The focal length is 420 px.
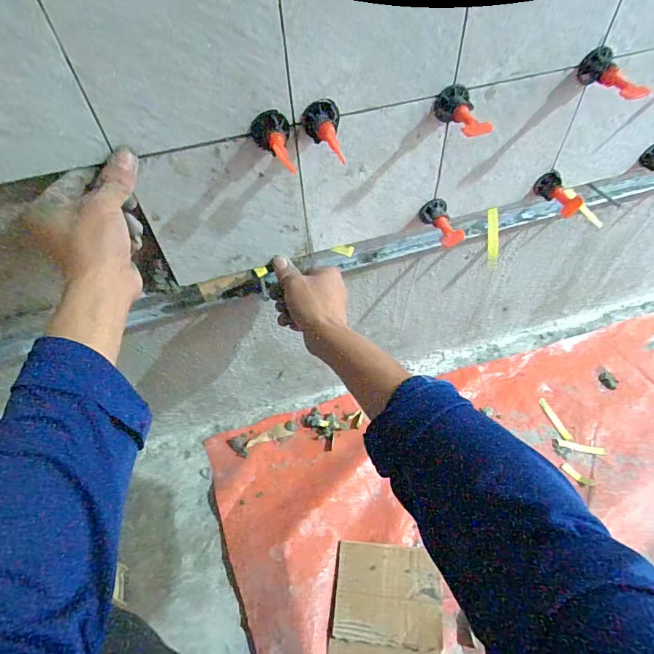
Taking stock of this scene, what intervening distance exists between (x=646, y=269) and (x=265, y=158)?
0.809 m

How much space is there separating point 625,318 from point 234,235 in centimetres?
85.3

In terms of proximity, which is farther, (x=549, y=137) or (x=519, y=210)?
(x=519, y=210)

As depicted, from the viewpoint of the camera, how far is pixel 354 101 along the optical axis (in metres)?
0.374

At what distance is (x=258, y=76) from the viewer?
0.336 metres

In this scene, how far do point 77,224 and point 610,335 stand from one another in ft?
3.125

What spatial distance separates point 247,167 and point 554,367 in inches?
27.86

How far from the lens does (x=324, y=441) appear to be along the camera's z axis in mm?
739

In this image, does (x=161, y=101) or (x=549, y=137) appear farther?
(x=549, y=137)

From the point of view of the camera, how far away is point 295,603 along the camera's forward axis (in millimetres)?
590

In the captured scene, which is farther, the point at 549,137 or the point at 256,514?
the point at 256,514

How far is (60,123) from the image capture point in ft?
1.048

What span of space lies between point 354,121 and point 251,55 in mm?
105

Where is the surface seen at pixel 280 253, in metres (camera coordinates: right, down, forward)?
(-0.052, -0.081, 0.474)

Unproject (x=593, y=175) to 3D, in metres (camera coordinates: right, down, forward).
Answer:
(0.341, -0.193, 0.542)

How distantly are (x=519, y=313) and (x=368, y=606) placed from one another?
55.2 cm

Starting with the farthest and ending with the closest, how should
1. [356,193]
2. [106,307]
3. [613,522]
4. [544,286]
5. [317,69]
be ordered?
[544,286], [613,522], [356,193], [317,69], [106,307]

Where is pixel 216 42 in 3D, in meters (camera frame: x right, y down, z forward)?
(-0.080, -0.206, 0.312)

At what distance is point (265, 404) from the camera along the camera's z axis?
75.7 centimetres

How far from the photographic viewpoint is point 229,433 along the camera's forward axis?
774 millimetres

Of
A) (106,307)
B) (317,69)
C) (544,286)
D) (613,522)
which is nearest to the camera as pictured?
(106,307)

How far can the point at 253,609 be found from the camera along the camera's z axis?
601 mm

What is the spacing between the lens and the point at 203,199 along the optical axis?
401mm
